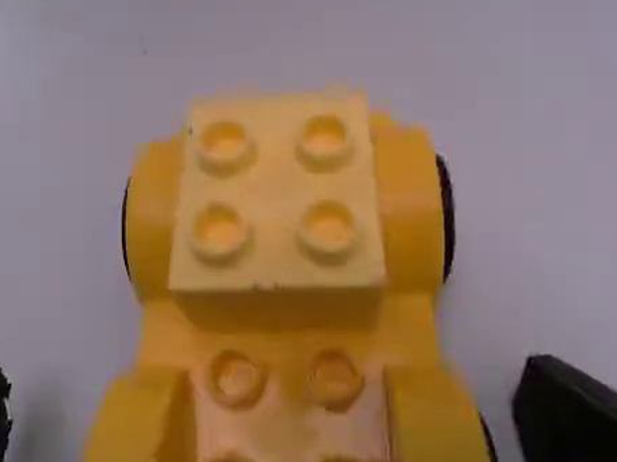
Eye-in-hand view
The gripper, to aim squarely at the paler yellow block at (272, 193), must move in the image up.
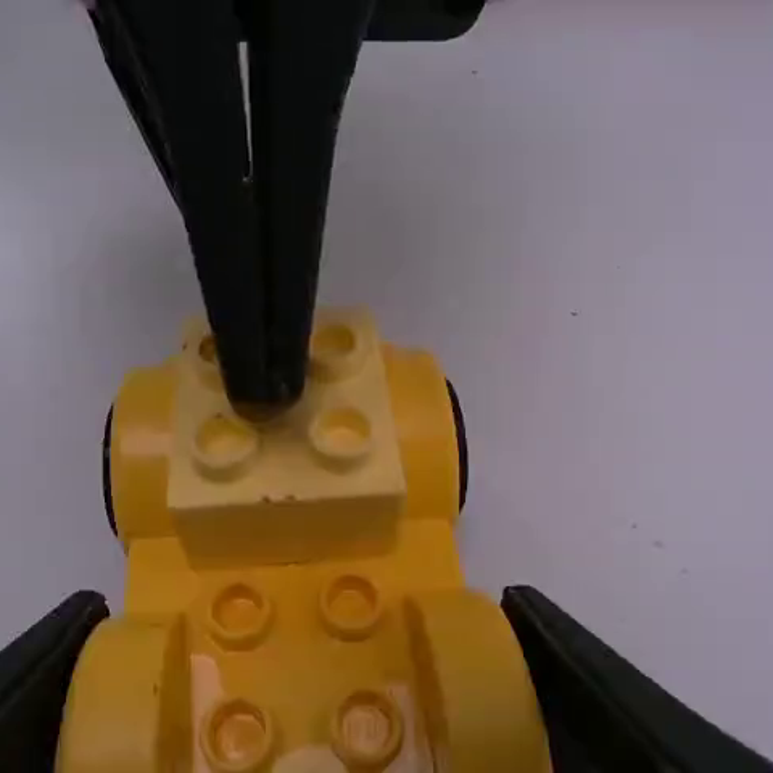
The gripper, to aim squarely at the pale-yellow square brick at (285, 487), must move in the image up.
